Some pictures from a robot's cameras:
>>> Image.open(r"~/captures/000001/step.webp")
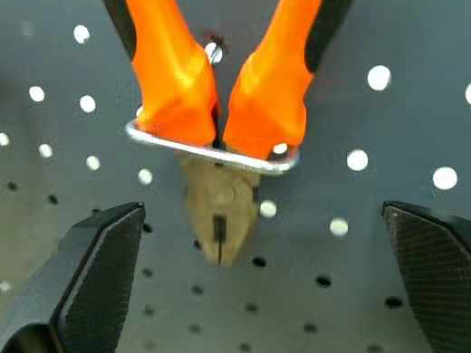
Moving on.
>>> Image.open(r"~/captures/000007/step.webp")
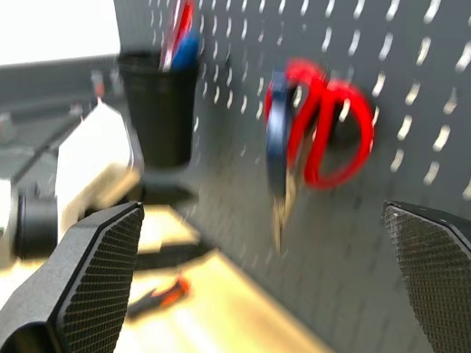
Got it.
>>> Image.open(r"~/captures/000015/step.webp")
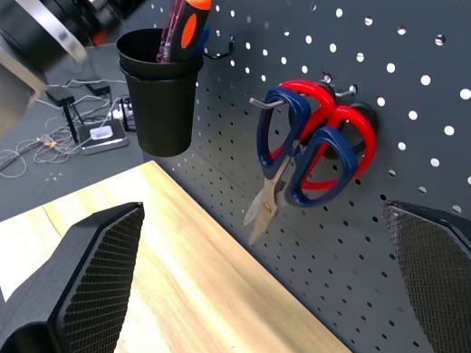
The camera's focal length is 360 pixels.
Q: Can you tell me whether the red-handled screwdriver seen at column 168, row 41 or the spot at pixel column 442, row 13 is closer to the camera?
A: the spot at pixel column 442, row 13
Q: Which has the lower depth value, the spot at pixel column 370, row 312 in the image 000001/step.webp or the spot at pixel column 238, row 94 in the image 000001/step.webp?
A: the spot at pixel column 238, row 94 in the image 000001/step.webp
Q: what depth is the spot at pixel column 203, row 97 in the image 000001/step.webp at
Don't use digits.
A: nine centimetres
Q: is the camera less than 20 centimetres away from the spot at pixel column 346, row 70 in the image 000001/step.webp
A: yes
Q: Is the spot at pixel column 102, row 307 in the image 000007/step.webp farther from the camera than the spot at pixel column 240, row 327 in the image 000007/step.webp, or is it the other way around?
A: the spot at pixel column 240, row 327 in the image 000007/step.webp
